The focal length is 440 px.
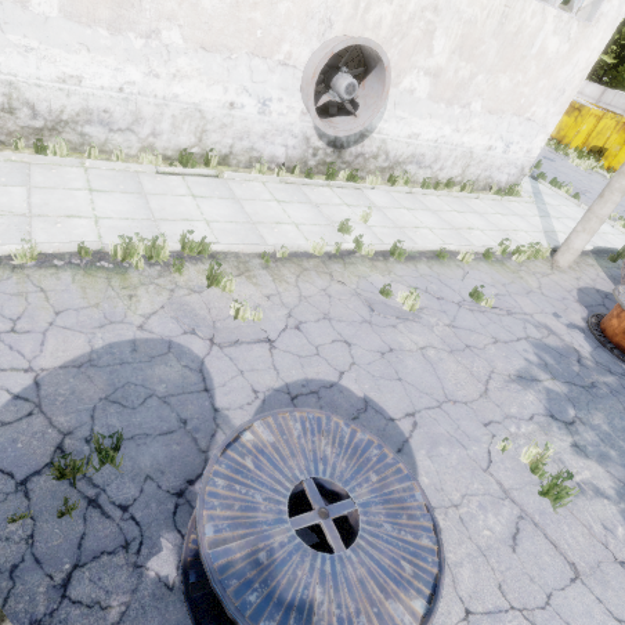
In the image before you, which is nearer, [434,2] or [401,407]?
[401,407]

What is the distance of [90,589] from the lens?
11.7 ft

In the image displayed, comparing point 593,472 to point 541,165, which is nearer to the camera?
point 593,472

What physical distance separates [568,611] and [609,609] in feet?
1.75

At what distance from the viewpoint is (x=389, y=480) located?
13.8ft

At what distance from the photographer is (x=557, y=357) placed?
28.2ft

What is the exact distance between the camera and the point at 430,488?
17.7 feet

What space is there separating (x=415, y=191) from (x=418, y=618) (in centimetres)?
1191

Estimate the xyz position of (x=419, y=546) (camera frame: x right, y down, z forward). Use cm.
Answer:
(87, 193, 383)

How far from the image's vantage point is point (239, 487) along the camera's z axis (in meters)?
3.68

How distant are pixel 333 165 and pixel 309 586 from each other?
35.7 feet

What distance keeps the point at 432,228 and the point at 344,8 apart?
5563 mm

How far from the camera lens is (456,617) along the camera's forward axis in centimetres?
438

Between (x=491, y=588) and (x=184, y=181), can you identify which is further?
(x=184, y=181)

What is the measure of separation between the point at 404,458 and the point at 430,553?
1822mm

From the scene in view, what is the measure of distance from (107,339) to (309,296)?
11.0ft

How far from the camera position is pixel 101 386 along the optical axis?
4.99 meters

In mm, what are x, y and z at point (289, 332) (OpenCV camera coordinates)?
(-366, 290, 6741)

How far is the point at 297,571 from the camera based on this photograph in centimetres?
335

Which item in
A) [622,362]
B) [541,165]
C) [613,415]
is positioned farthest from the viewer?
[541,165]

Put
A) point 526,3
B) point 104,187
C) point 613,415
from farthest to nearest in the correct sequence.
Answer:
point 526,3 > point 104,187 > point 613,415

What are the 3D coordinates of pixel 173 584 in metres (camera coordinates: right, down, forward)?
(-1.19, 2.28, 3.80)

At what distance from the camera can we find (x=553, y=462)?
21.0 feet
